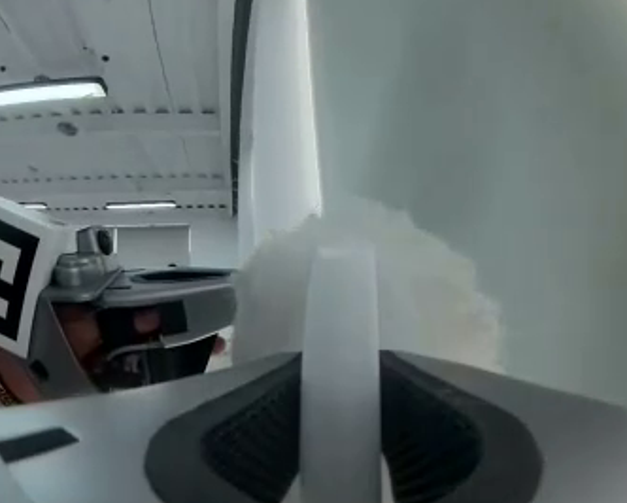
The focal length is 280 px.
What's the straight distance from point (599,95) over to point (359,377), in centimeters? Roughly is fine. Best guess: 24 cm.
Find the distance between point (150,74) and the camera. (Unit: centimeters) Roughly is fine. Roughly 194 cm.
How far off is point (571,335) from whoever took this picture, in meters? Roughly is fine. Roughly 0.17 m.
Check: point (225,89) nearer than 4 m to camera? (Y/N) Y.
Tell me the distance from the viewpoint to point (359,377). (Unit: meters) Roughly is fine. I'd estimate 0.10 m.
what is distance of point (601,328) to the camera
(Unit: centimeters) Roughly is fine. Point (601,328) sits about 15 cm away.
